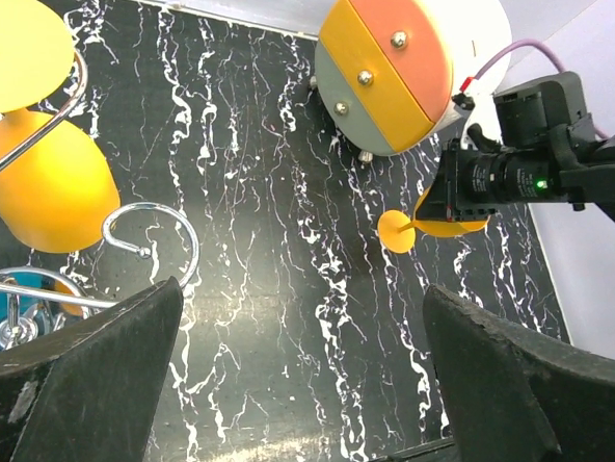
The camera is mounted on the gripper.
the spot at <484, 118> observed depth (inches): 19
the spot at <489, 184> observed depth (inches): 17
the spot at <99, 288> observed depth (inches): 19
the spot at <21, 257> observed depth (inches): 18
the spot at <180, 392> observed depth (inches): 19
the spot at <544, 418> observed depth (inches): 3
